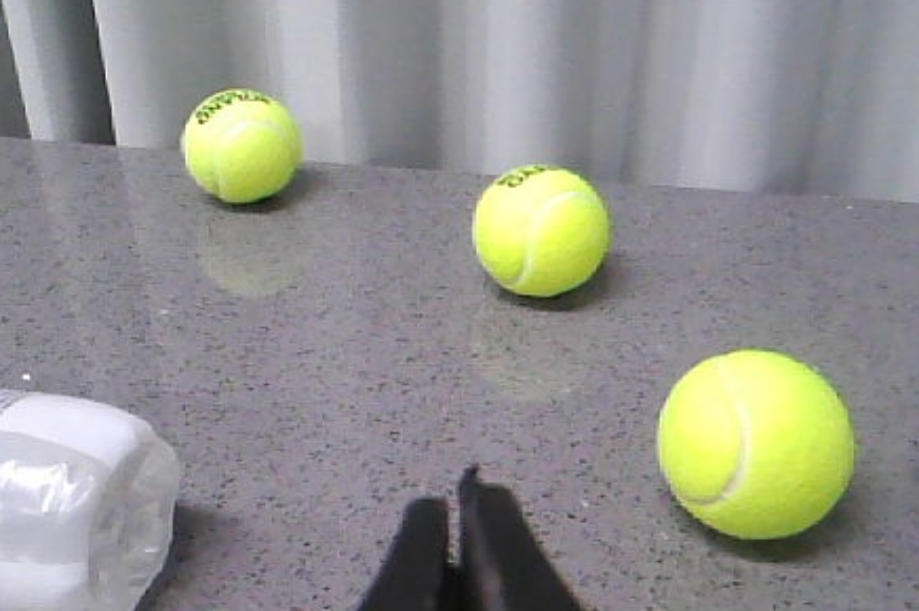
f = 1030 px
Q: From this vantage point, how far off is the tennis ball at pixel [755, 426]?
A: 34.5cm
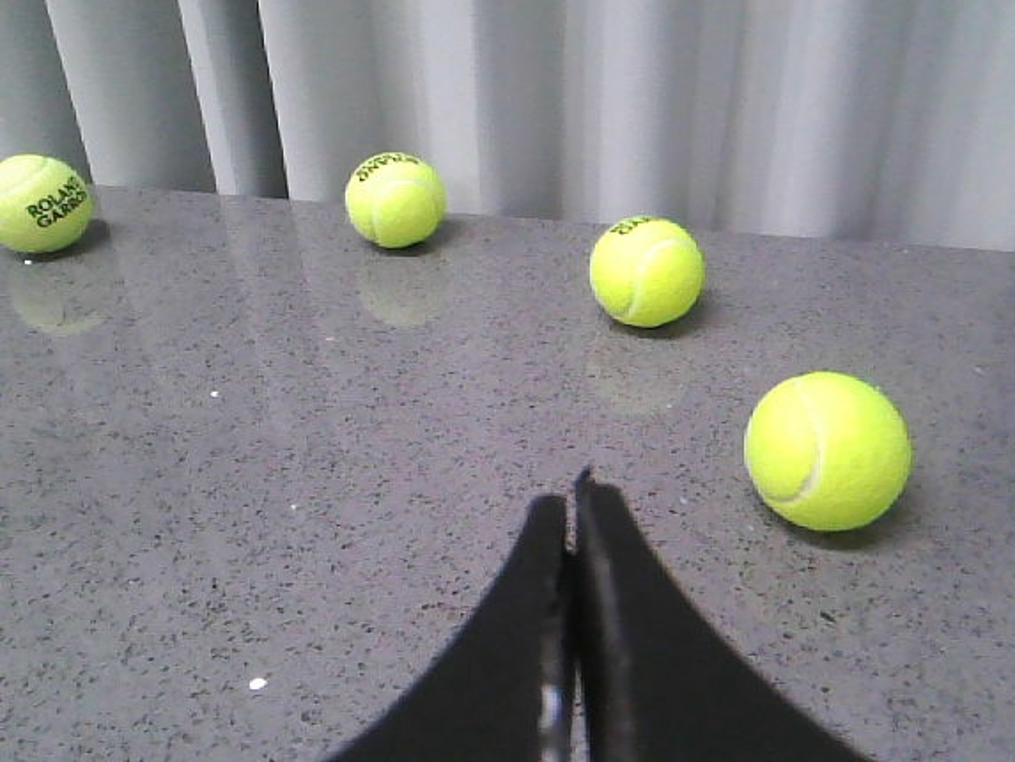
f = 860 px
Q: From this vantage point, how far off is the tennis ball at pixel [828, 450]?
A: 34.3cm
